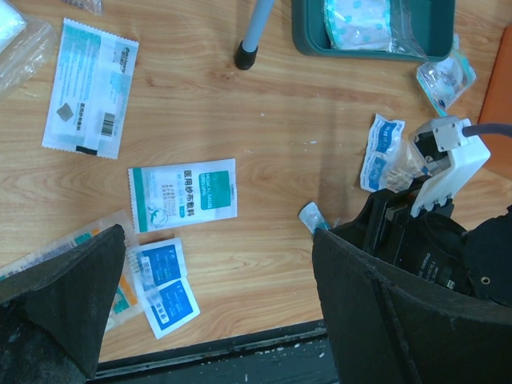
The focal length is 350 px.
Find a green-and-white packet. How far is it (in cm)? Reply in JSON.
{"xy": [184, 194], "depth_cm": 32.7}
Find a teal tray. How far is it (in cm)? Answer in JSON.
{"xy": [309, 36], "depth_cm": 33.5}
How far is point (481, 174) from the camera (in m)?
0.50
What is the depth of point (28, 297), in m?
0.08
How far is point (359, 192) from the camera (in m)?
0.42
